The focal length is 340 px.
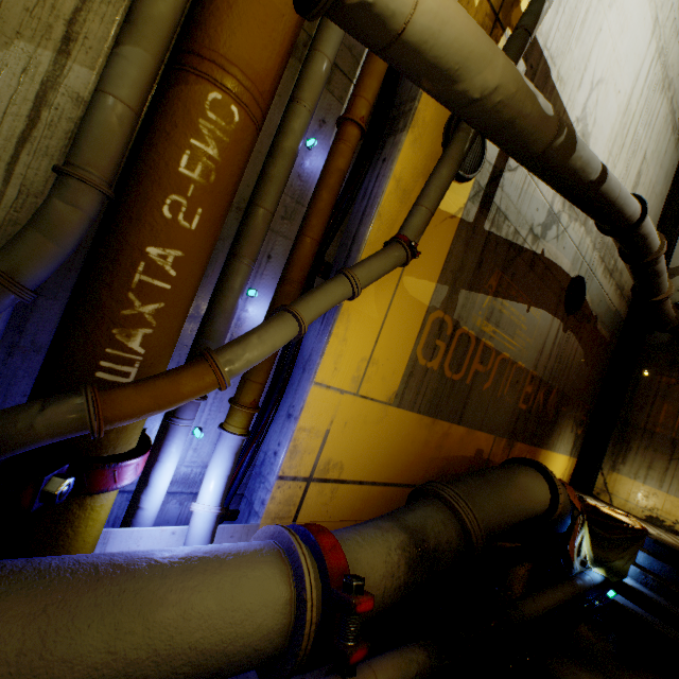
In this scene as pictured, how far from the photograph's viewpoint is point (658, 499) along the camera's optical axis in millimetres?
8141

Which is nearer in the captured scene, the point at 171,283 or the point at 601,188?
the point at 171,283

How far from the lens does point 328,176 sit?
3.33 meters

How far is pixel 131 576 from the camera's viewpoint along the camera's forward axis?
190cm

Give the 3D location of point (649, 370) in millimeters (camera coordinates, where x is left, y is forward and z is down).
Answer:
(-8191, 8961, 826)

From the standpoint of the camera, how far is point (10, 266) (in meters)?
1.89

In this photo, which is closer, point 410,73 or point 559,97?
point 410,73

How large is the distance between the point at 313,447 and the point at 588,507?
7289mm

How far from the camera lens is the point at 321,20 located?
3.07 meters

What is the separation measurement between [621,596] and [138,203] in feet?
28.2

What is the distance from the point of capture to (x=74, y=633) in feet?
5.25

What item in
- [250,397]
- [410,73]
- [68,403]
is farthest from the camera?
[250,397]

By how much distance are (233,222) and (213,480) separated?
2.43 metres

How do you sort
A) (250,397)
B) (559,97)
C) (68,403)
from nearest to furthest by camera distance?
(68,403) < (250,397) < (559,97)

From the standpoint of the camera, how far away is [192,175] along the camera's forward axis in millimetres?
2340

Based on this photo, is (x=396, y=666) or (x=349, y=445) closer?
(x=396, y=666)

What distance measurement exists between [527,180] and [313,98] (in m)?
3.90

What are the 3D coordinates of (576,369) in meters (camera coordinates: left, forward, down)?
(-5.64, 8.07, 0.72)

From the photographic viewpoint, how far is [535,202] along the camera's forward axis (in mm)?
5555

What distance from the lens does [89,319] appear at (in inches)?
87.6

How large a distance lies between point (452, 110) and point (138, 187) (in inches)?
99.1

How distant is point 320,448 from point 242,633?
1.89m

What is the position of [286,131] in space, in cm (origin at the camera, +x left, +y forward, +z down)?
(46, 300, -184)
